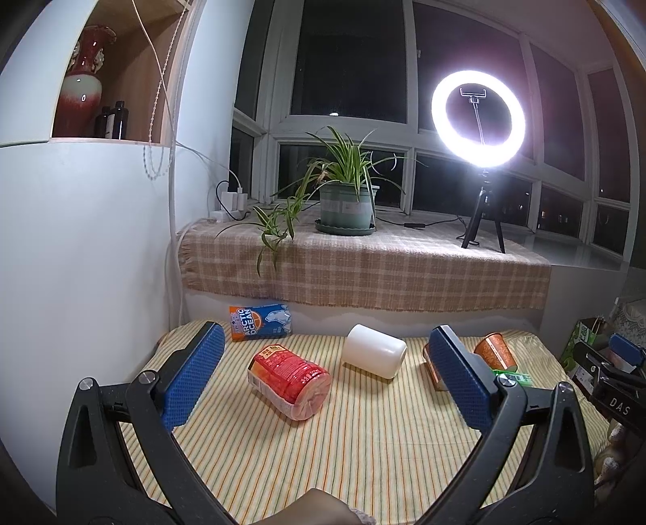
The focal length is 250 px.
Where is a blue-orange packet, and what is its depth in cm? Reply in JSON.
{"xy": [261, 321], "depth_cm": 45.4}
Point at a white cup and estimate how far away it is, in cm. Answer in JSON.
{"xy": [374, 356], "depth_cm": 36.7}
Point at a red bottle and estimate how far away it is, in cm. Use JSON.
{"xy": [289, 380], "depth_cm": 27.6}
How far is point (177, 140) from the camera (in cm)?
43.0
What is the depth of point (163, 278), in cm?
46.3
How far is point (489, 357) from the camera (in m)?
0.353
